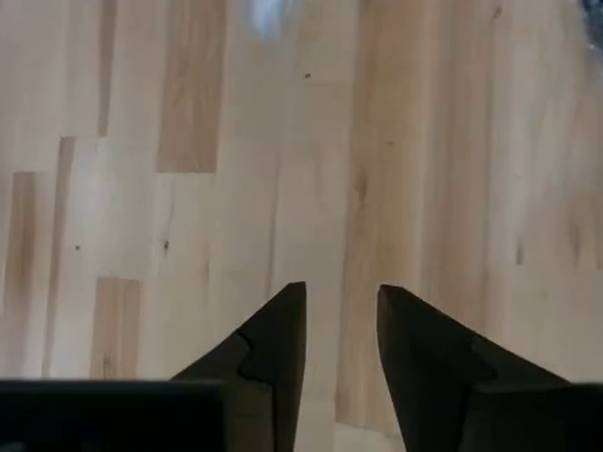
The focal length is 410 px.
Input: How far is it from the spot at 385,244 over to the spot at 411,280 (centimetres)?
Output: Just about 2.5 centimetres.
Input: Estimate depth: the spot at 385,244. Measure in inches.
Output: I'd estimate 9.2 inches.
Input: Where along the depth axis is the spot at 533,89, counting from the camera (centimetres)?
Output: 21.5 centimetres.
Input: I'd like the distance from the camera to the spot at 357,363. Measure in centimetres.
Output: Its depth is about 23.5 centimetres.
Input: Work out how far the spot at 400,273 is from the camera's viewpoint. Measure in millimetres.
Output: 230 millimetres, roughly.
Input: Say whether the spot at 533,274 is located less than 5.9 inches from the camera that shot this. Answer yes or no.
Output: no
